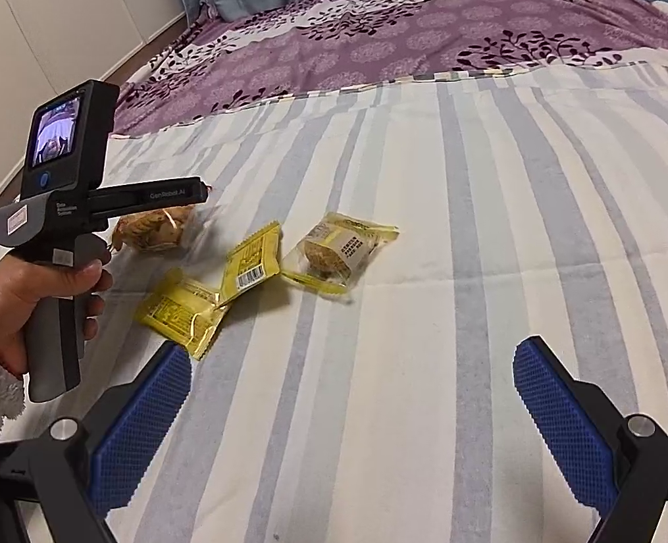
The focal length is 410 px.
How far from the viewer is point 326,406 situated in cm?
21.0

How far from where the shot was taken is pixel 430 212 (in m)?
0.284

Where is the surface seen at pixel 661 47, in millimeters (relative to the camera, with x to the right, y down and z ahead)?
(605, -393, 474)

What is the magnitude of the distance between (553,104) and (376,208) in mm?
236

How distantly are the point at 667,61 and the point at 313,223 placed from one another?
676 mm

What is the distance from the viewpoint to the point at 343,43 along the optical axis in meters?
0.787

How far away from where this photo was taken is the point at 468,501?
0.154 meters

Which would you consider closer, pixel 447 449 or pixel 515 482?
pixel 515 482

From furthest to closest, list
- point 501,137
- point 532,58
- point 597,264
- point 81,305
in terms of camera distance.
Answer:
point 532,58 → point 501,137 → point 81,305 → point 597,264

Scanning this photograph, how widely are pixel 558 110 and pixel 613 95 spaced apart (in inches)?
3.60

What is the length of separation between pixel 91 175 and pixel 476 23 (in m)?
0.814

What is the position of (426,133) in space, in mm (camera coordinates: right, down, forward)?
(89, -131, 366)

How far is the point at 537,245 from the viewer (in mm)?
232

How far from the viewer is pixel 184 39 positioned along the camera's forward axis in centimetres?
121.8

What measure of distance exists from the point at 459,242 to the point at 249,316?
5.81 inches

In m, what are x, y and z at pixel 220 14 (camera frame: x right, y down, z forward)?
(-0.461, -0.990, 1.314)

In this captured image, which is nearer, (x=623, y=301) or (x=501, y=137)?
(x=623, y=301)

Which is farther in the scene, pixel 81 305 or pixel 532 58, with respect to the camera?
pixel 532 58

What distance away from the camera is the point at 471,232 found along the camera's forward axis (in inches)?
10.14

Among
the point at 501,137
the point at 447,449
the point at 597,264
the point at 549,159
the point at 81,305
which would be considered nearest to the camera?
the point at 447,449

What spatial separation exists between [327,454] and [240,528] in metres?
0.061

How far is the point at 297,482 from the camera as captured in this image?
184 mm

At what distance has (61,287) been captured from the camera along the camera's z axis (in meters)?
0.216
